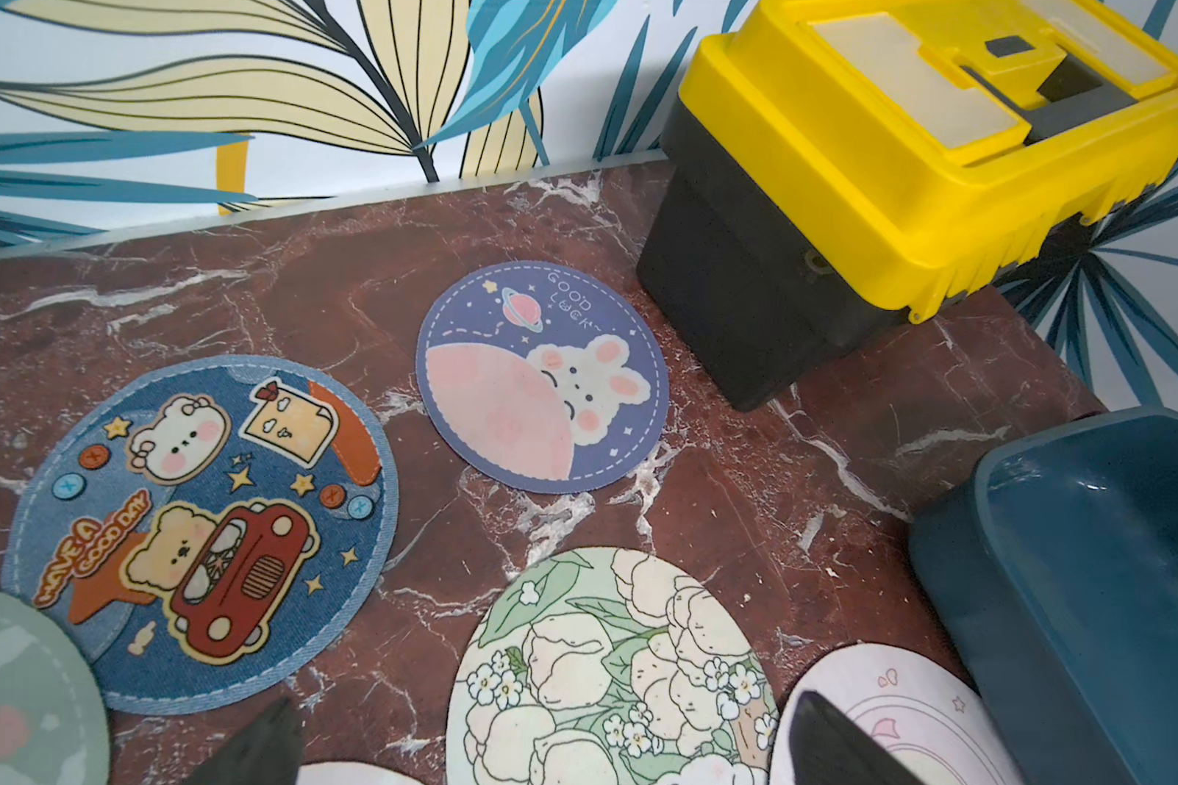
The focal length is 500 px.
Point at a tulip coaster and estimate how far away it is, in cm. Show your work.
Pixel: (612, 706)
Edges: (449, 711), (775, 711)
Apparent span = 775 - 449 = 326 px
True span ≈ 17.7 cm
Distance from the camera = focal length × true span / apparent span = 500 × 17.7 / 326 = 27.1 cm
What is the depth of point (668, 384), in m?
0.36
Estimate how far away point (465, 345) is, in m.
0.34
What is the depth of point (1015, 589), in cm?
25.4
